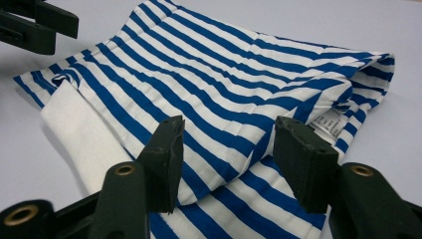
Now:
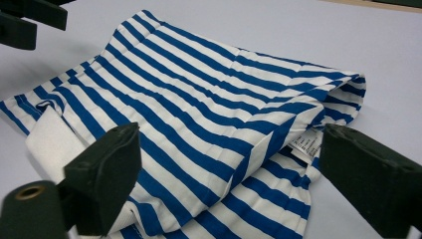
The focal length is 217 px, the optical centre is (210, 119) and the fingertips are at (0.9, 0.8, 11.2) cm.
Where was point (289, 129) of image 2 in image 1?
[313, 106]
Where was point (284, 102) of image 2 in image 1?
[307, 80]
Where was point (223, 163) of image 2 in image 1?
[243, 138]
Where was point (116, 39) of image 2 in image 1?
[133, 20]
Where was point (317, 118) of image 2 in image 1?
[344, 95]
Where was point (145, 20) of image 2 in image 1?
[162, 3]
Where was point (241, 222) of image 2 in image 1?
[260, 199]
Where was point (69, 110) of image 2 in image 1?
[84, 84]
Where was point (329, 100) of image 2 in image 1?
[352, 85]
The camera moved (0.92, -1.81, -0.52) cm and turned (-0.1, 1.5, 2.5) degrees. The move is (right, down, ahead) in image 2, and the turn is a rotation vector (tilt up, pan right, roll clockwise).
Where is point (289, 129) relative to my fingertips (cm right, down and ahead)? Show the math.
Same point in image 1: (313, 106)
Lens distortion: small
With the camera's turn undone = (313, 106) rotated by (0.1, -1.5, -2.5) degrees = (305, 101)
Shift in y = 101 - 129 = -28 px
Pixels from centre = 101 - 119 = -18 px
Depth = (focal length * move down - pixels from centre * move ahead) / shift = (217 * (-1.81) - (-18) * (-0.52)) / (-28) = (-392.77 - 9.36) / (-28) = -402.13 / (-28) = 14.4 cm
Right of the camera = (x - centre x) * depth / focal length = (289 - 210) * 14.4 / 217 = 5.2 cm
Down from the camera = (y - centre y) * depth / focal length = (129 - 119) * 14.4 / 217 = 0.7 cm
Offset = (right, down, depth) - fingertips = (5.2, 0.7, 14.4) - (0.9, 0.8, 11.2) = (4.3, -0.1, 3.2) cm
Between the fingers? no
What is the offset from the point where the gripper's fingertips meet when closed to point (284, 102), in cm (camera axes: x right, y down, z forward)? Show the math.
Same point in image 1: (307, 80)
Lens distortion: small
With the camera's turn undone = (307, 80) rotated by (0.1, -1.5, -2.5) degrees = (299, 76)
Shift in y = 76 - 102 = -26 px
Pixels from centre = 76 - 119 = -43 px
Depth = (focal length * move down - pixels from centre * move ahead) / shift = (217 * (-1.81) - (-43) * (-0.52)) / (-26) = (-392.77 - 22.36) / (-26) = -415.13 / (-26) = 16.0 cm
Right of the camera = (x - centre x) * depth / focal length = (284 - 210) * 16.0 / 217 = 5.5 cm
Down from the camera = (y - centre y) * depth / focal length = (102 - 119) * 16.0 / 217 = -1.3 cm
Offset = (right, down, depth) - fingertips = (5.5, -1.3, 16.0) - (0.9, 0.8, 11.2) = (4.6, -2.1, 4.8) cm
Between the fingers? no
